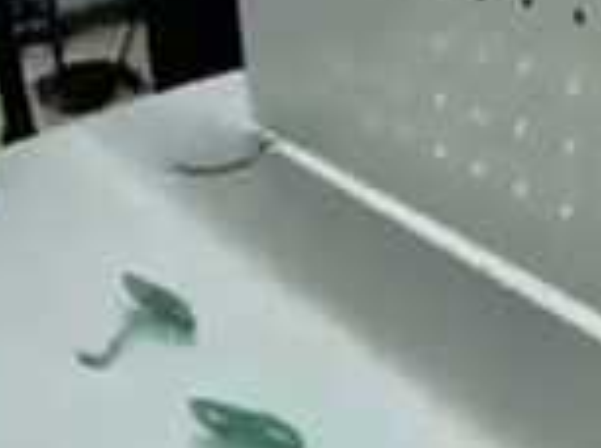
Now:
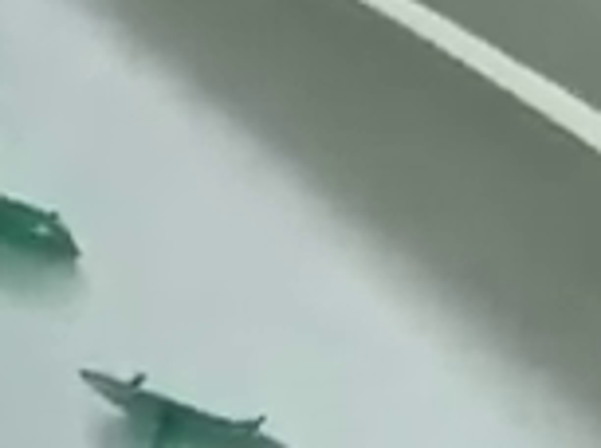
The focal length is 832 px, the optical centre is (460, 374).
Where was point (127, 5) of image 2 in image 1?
[289, 264]
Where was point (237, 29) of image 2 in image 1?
[383, 288]
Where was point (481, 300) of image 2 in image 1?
out of view
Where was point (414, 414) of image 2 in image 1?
out of view
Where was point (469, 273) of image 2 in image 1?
out of view
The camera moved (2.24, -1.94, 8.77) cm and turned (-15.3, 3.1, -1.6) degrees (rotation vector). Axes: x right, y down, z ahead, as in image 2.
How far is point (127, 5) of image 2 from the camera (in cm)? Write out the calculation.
In image 1: (289, 264)
Lens distortion: too large to triangulate
Depth by eye ≈ 26.0 cm
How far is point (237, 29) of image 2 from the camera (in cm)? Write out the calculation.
In image 1: (383, 288)
Lens distortion: too large to triangulate
Depth by eye ≈ 25.0 cm
